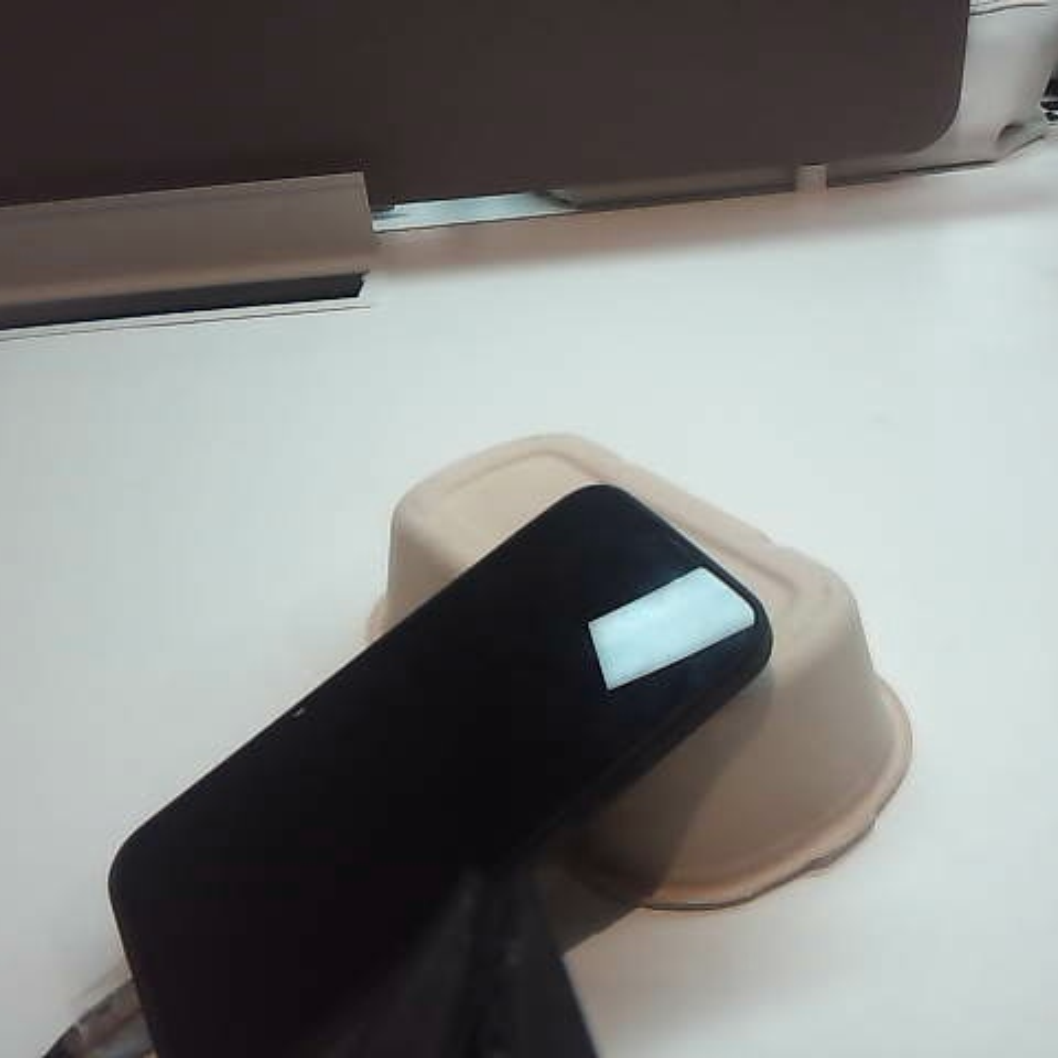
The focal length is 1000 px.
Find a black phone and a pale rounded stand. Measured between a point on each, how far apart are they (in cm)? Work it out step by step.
Black phone: pixel (276, 893), depth ~ 22.4 cm
Pale rounded stand: pixel (785, 776), depth ~ 25.2 cm
Offset in the image plane ~ 12.0 cm
Depth offset = 25.2 - 22.4 = 2.8 cm
Distance = sqrt(offset in the image plane**2 + depth offset**2) = sqrt(12.0**2 + 2.8**2) = 12.3 cm
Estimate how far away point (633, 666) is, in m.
0.235
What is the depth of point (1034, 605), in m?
0.339
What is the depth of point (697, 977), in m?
0.236
